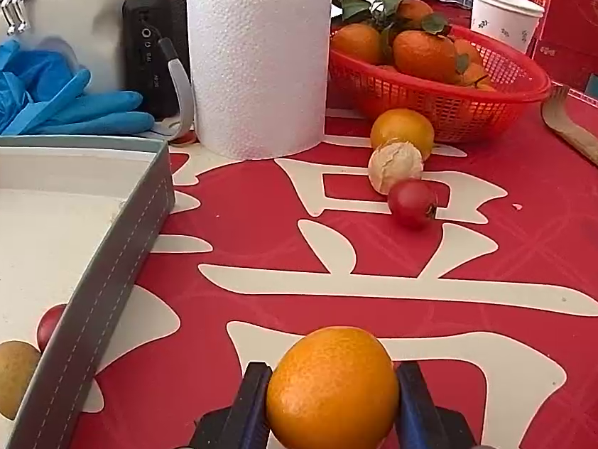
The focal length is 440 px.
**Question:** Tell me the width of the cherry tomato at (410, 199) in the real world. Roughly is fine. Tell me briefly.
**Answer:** About 2 cm.

